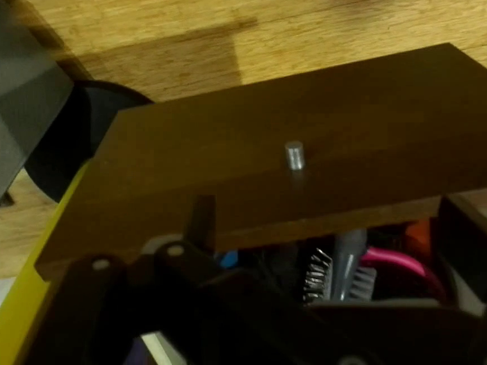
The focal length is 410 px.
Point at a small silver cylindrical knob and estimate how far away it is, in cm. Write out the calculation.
Pixel: (295, 146)
Opposite edges: (293, 141), (296, 170)
Span in the image = sqrt((296 - 293)^2 + (170 - 141)^2) = 29 px
True span ≈ 2.1 cm
Depth = focal length * true span / span in the image = 410 * 2.1 / 29 = 29.7 cm
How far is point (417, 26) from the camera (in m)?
0.790
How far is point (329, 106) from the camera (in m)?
0.350
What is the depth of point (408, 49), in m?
0.815
